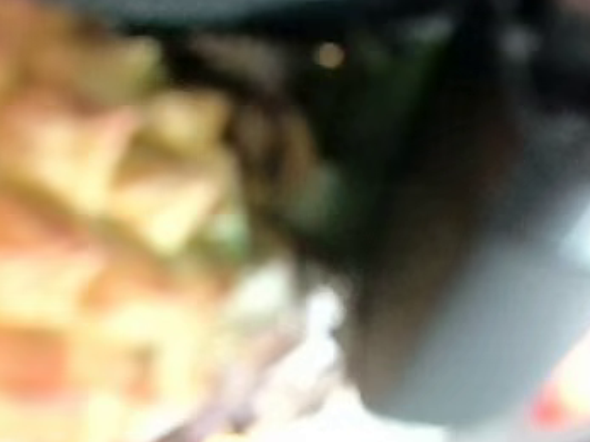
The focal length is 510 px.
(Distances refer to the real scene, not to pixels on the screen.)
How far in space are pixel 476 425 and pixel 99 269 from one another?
0.237 ft

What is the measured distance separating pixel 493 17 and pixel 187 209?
0.208 ft

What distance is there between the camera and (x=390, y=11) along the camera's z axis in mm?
68

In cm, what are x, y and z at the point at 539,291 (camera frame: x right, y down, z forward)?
(3.5, 1.0, 7.1)

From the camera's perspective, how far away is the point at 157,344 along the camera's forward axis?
0.101 meters

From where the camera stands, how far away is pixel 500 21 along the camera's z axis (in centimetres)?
5.2

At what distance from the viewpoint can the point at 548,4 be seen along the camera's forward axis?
49mm

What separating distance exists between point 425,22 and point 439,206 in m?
0.025

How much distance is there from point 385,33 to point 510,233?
0.107 feet

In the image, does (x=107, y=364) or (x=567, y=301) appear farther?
(x=107, y=364)

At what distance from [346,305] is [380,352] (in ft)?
0.034

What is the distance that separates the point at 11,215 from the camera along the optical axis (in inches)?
3.58

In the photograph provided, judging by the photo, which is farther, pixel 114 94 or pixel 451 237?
pixel 114 94

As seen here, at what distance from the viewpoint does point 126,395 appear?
0.098 meters

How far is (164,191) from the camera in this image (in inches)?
3.73

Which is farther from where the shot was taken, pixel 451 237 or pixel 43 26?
pixel 43 26

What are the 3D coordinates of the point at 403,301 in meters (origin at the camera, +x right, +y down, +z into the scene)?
(0.017, 0.012, 0.079)

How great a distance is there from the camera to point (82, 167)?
9.2cm

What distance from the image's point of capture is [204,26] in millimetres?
72

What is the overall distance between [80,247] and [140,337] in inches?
0.80

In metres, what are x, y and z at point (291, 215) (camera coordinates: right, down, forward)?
(0.000, -0.001, 0.088)
